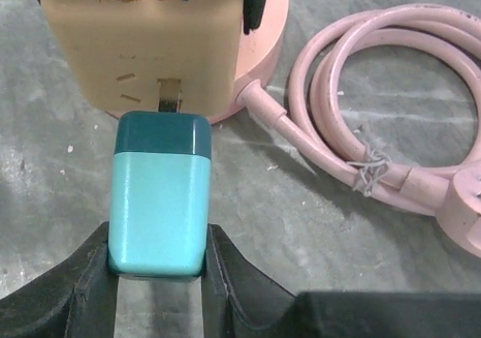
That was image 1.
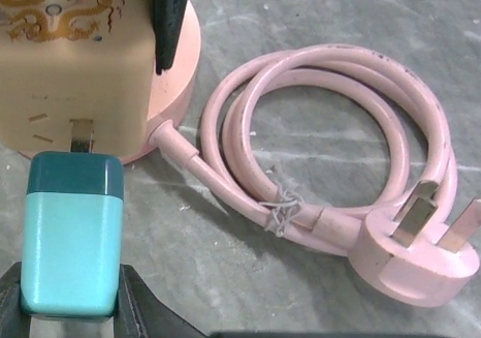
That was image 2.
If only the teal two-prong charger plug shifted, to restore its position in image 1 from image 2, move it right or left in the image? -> Right.
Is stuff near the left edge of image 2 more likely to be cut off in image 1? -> No.
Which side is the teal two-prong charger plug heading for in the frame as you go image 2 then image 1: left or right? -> Right.
